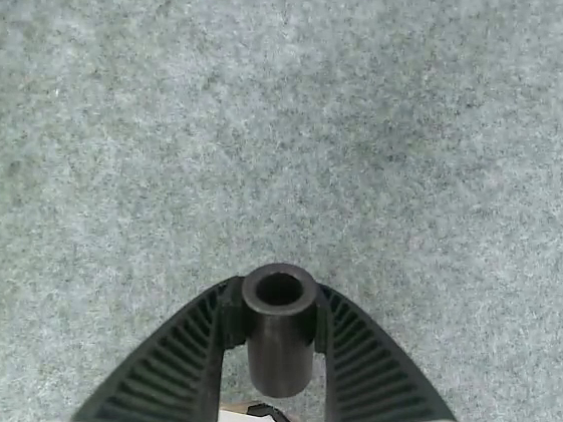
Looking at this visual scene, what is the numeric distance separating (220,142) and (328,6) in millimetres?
98

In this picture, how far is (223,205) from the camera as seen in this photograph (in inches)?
9.92

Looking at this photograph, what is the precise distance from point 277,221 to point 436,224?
92 millimetres

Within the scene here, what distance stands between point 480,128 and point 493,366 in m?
0.139

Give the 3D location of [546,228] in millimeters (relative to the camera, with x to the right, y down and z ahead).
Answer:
(156, 10, 260)

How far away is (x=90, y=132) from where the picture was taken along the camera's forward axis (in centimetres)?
25.0

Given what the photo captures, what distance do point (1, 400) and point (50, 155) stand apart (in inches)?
5.20

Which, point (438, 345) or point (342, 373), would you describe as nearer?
point (342, 373)

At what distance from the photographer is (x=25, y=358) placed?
0.246m

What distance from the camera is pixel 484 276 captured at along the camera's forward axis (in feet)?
0.845

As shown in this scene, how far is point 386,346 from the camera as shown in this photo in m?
0.099

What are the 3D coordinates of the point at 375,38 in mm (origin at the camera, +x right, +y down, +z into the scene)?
(54, -98, 258)

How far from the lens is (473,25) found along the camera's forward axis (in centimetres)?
26.1

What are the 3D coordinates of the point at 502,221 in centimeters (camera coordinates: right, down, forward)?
(12.9, 0.6, 25.9)

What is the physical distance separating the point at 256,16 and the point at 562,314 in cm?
24.6

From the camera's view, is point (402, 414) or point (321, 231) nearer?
point (402, 414)

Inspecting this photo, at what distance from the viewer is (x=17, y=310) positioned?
0.807 ft

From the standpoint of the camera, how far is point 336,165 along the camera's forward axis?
0.837 ft

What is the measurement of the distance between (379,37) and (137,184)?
0.519ft

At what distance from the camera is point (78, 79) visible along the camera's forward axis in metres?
0.250
